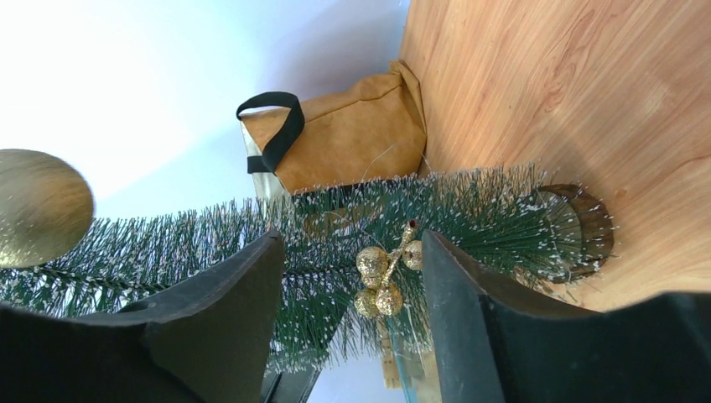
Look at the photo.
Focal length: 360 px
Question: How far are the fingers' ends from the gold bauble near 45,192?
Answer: About 0.106m.

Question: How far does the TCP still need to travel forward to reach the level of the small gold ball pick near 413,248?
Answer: About 0.022m.

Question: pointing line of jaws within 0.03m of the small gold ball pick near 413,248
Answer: No.

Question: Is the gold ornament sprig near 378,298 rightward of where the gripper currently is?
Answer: Yes.

